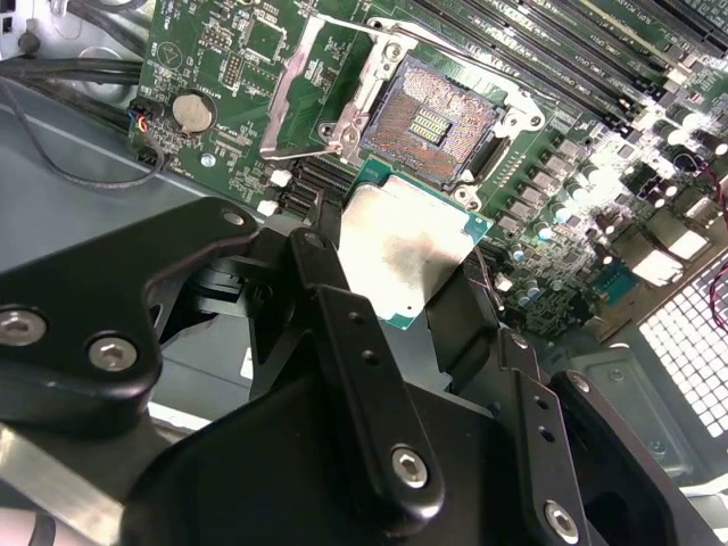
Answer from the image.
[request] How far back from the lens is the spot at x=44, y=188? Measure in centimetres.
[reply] approx. 20.5 cm
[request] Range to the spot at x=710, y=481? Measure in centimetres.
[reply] approx. 18.8 cm
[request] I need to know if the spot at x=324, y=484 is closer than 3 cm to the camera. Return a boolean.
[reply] false
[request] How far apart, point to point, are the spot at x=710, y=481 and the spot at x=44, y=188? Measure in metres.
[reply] approx. 0.319 m
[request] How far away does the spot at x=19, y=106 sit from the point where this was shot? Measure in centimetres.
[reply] approx. 22.2 cm
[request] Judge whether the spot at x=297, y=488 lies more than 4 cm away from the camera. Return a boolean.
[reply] true
